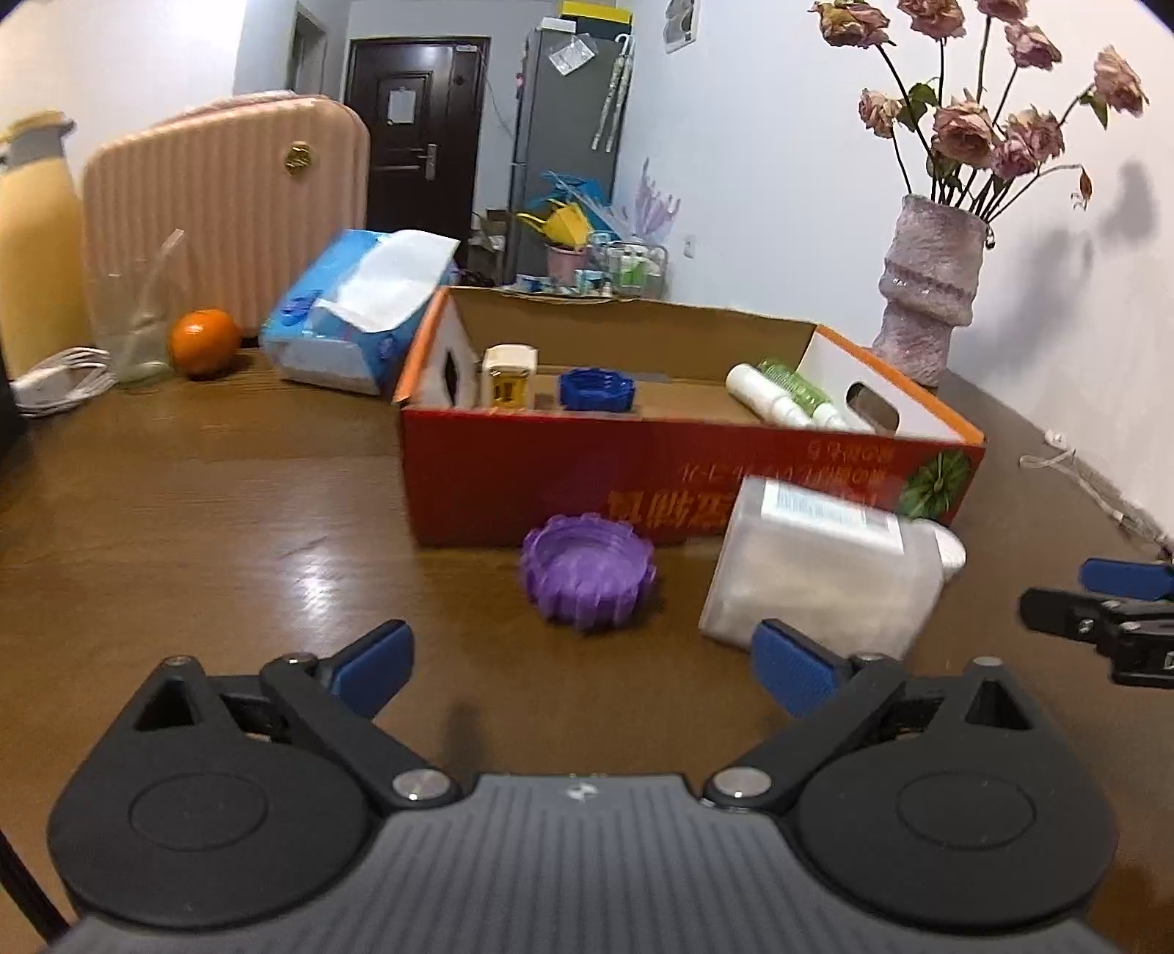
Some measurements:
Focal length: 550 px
Were the wrist camera rolled upside down about its lens axis, would the tissue pack show up to the left or right of the purple lid? Right
Which of the tissue pack or the purple lid could a straight wire from the camera reach only using the longer length? The tissue pack
Is the pixel column number of the translucent white container near (850,574) higher than that of the image's centre column? Yes
Which image direction, right or left, takes a centred tool toward the tissue pack? Left
